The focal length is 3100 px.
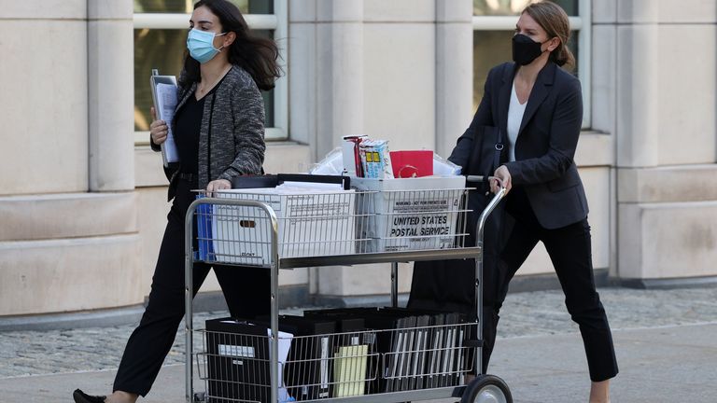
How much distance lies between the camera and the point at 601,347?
14117mm

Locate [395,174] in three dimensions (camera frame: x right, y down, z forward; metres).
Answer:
(0.15, -0.11, 12.44)

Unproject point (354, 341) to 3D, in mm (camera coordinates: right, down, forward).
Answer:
(-17, 556, 12258)

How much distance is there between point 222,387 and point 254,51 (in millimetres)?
1917

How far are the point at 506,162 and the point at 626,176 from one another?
10.9 m

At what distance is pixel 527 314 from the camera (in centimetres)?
2162

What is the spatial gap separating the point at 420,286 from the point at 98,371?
357 cm

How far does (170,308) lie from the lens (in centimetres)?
1361

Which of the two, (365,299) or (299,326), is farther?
(365,299)

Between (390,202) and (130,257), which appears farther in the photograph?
(130,257)

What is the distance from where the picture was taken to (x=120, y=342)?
18.7m

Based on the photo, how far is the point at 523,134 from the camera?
13.7 meters

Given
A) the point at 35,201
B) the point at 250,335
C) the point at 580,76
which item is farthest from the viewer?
the point at 580,76

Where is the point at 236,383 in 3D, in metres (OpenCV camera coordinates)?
(-0.48, 0.71, 12.10)

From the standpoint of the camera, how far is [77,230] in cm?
1956

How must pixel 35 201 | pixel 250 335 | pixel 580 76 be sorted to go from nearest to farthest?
pixel 250 335 → pixel 35 201 → pixel 580 76

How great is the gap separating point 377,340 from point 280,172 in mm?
8820

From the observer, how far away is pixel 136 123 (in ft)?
69.6

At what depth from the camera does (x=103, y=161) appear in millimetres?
19812

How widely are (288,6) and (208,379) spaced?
1004 cm

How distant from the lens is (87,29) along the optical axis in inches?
778

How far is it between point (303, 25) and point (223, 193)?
10114 millimetres

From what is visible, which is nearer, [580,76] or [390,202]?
[390,202]
